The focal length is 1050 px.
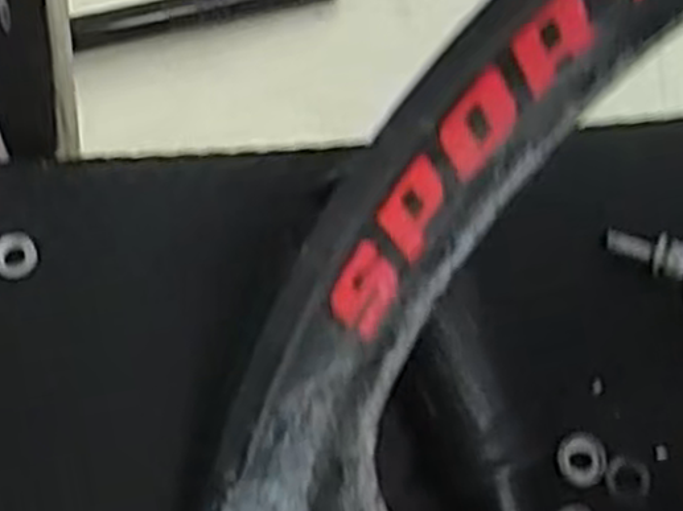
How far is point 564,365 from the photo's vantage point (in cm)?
28.4

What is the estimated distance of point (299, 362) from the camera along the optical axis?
0.789ft

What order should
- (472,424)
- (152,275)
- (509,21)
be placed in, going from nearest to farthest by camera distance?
(509,21) < (472,424) < (152,275)

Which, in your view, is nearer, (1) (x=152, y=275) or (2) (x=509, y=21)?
(2) (x=509, y=21)

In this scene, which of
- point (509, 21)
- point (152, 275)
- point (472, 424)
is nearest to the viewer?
point (509, 21)

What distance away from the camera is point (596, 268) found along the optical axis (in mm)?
294

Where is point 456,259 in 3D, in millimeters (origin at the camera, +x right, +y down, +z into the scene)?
(25, 1, 236)

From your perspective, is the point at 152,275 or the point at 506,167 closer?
the point at 506,167

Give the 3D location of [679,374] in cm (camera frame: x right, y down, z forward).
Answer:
(9.0, 3.2, 28.6)

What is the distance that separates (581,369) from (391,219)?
0.082m

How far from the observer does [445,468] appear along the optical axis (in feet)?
0.860

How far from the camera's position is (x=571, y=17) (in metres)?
0.227

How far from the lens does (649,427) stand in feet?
0.920

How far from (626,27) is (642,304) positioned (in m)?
0.093

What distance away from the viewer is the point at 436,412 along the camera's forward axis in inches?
10.33

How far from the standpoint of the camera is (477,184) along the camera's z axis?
9.28 inches

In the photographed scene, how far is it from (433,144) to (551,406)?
8.6cm

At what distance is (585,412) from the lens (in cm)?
28.0

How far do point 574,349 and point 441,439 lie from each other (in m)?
0.049

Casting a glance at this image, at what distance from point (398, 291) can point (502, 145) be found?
3.9 centimetres

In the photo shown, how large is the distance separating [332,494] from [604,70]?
11.0cm

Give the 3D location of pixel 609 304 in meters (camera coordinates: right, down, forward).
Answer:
(0.073, 0.014, 0.292)

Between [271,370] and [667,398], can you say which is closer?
[271,370]
